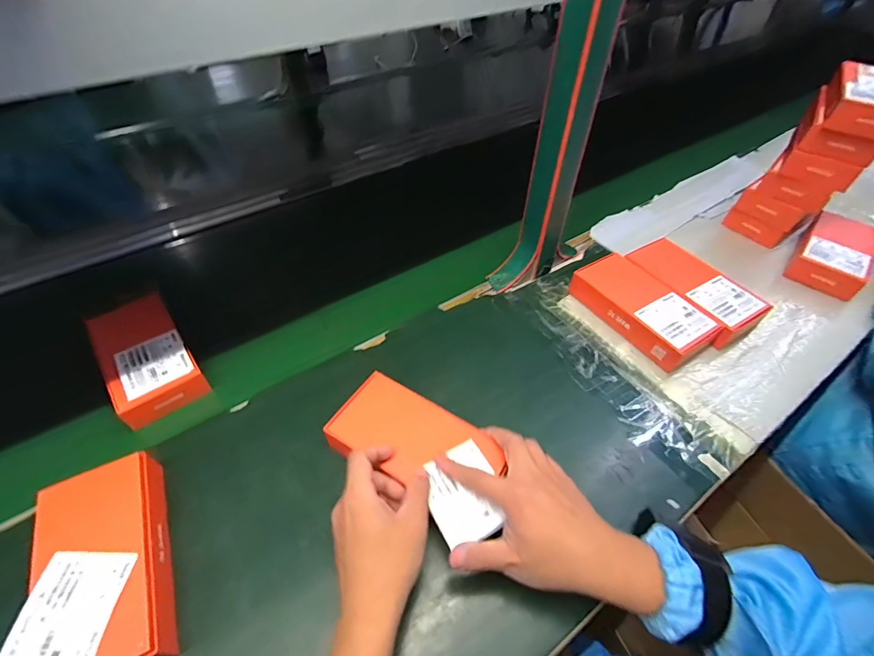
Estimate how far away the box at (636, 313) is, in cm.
61.9
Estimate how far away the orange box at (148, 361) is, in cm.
53.7
